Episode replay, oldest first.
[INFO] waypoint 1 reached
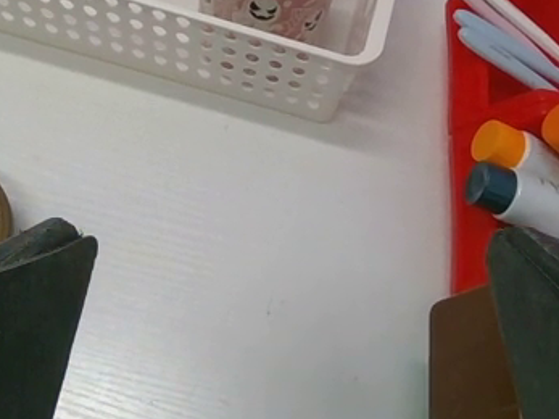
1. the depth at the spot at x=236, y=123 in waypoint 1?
46.2 centimetres.
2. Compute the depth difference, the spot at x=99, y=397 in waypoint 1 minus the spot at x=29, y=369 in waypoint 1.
25.9 centimetres.
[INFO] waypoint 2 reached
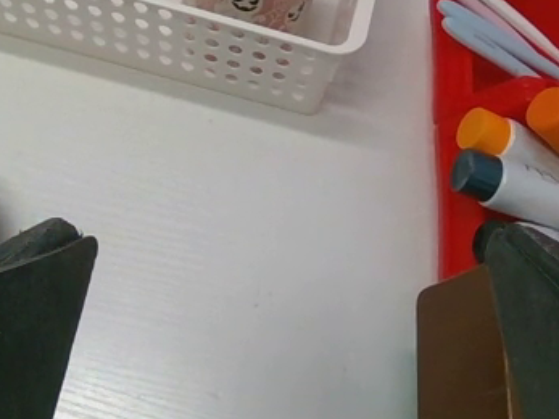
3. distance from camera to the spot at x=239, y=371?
39.2 centimetres.
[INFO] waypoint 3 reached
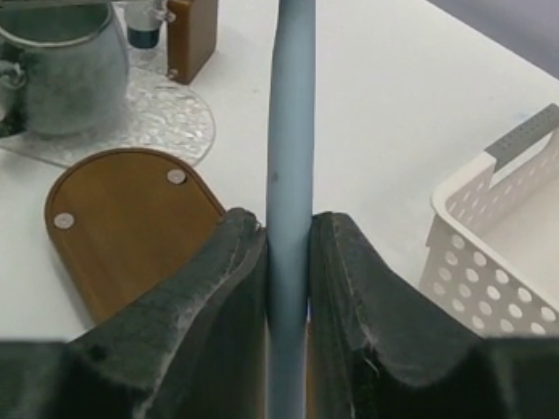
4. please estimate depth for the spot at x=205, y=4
53.2 centimetres.
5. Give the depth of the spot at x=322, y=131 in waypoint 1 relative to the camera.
46.9 centimetres.
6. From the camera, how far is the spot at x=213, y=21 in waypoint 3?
56.4 centimetres.
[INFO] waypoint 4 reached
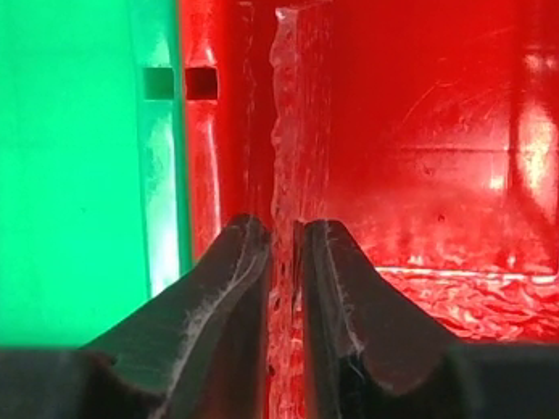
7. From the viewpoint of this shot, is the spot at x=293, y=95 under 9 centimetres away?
Nope.
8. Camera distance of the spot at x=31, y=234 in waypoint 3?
44.6 centimetres.
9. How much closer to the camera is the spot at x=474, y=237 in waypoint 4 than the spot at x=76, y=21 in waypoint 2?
20.2 centimetres.
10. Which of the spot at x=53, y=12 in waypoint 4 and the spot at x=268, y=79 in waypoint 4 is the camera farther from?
The spot at x=53, y=12 in waypoint 4.
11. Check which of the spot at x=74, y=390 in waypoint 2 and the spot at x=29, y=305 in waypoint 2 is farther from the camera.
The spot at x=74, y=390 in waypoint 2.
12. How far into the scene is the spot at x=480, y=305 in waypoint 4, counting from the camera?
22.6 centimetres.
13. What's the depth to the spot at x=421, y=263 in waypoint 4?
23.1 centimetres.
